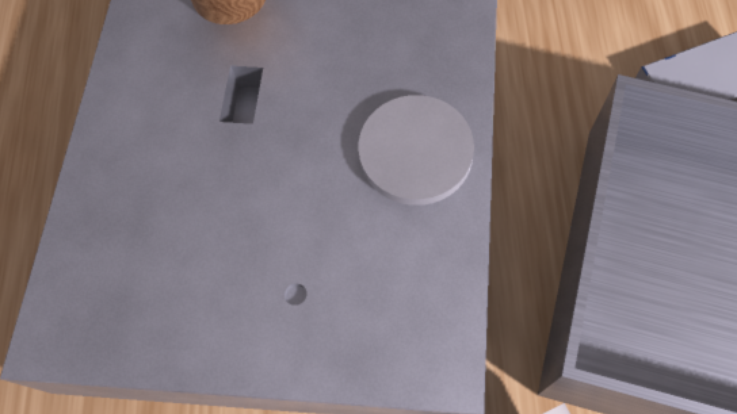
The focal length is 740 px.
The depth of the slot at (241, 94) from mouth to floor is 1.8 centimetres.
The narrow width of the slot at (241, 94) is 1.4 centimetres.
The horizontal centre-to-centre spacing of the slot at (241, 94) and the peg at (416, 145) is 7.8 centimetres.
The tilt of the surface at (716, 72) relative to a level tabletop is 0 deg.
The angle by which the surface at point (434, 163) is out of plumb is 90 deg.
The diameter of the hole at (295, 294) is 0.8 centimetres.
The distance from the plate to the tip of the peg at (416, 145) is 0.6 centimetres.
